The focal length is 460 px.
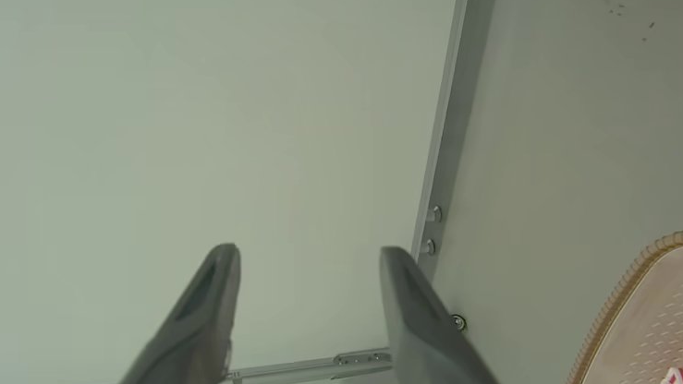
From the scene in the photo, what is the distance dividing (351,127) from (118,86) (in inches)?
15.49

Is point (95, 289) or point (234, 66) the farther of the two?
point (95, 289)

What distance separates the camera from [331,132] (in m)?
0.81

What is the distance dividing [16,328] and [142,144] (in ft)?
1.62

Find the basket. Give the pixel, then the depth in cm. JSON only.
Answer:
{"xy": [604, 323], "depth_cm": 41.4}

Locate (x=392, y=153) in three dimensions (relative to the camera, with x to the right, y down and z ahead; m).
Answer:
(0.093, -0.070, 0.866)

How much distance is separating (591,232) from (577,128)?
0.452 feet

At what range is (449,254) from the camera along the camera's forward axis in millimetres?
1010

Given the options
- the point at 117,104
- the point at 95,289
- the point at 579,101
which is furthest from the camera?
the point at 95,289

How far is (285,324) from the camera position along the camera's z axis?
1013 millimetres

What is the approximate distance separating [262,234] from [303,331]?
0.29 m

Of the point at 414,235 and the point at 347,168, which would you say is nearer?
the point at 347,168

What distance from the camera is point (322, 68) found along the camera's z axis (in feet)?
2.49

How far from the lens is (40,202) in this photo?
2.410 ft

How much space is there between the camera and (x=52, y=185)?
2.387ft

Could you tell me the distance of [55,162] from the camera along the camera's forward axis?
71.3 cm

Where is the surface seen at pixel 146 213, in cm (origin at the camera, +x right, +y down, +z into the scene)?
(-35.8, 4.0, 79.9)

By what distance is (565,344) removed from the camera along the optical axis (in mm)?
685
